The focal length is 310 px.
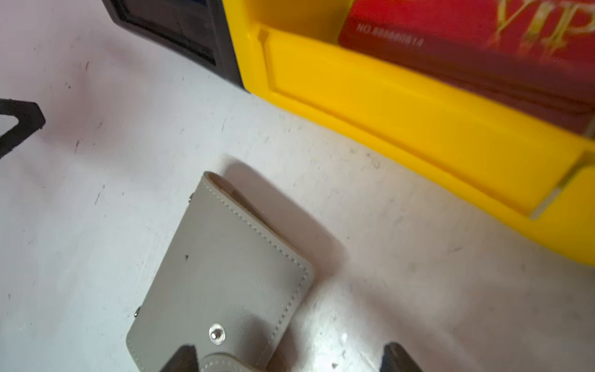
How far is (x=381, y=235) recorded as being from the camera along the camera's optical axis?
0.127 meters

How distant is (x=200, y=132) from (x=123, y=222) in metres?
0.085

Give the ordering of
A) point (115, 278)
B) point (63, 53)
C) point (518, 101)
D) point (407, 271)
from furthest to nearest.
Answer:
point (63, 53) → point (115, 278) → point (407, 271) → point (518, 101)

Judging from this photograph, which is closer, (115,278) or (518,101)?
(518,101)

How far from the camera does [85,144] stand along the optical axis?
0.248 m

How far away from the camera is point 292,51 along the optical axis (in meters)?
0.101

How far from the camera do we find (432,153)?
87mm

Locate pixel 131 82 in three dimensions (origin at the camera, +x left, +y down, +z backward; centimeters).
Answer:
(12.0, -7.0, -22.3)

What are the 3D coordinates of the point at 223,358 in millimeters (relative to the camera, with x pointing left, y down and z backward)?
(29, 63, -122)

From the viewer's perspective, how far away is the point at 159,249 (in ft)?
0.625

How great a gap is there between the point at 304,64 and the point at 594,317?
0.112 meters

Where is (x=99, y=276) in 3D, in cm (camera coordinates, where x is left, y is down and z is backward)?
(14.2, 6.0, -22.1)

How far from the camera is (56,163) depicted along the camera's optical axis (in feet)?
0.887

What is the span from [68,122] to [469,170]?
30.8 cm

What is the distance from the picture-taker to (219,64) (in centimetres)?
12.9

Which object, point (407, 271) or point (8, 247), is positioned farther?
point (8, 247)

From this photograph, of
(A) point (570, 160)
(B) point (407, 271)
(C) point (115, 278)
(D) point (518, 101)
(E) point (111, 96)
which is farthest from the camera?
(E) point (111, 96)

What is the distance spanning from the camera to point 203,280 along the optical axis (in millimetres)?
150

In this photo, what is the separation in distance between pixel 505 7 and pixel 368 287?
102mm

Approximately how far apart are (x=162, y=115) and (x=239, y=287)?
12.2 cm

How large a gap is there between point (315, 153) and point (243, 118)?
48 mm

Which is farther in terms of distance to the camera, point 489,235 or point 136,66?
point 136,66

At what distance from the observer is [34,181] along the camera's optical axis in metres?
0.289
